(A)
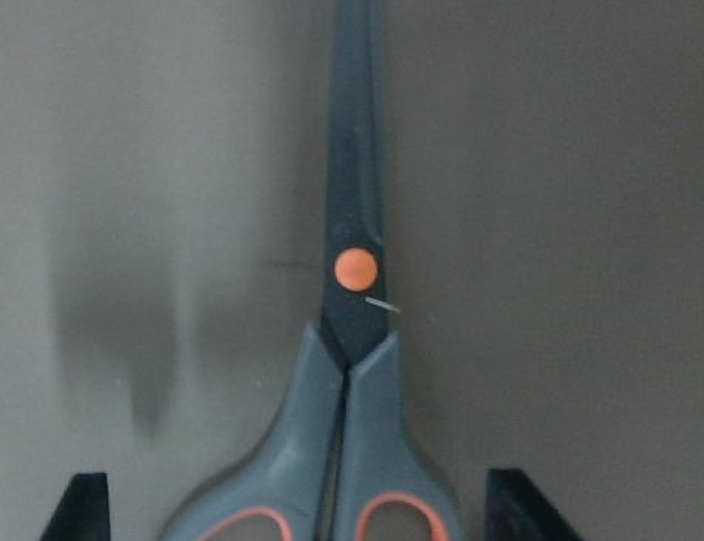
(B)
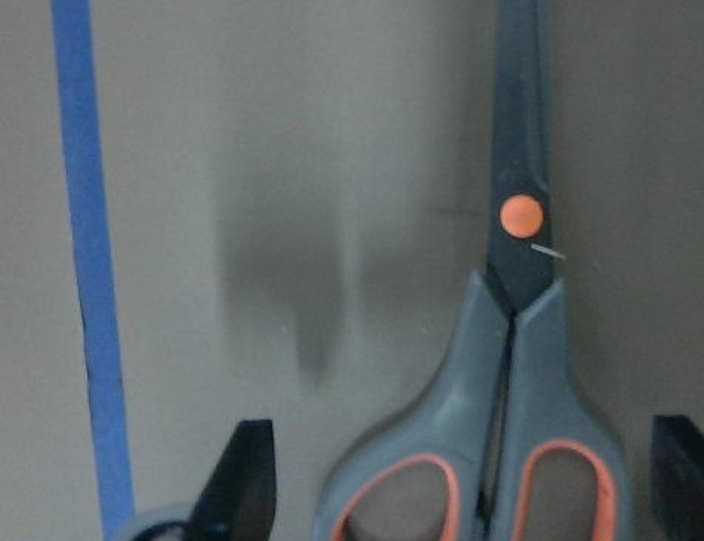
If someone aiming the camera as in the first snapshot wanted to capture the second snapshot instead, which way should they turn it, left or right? left
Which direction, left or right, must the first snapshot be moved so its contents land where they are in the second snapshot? right
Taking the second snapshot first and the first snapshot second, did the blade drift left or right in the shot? left
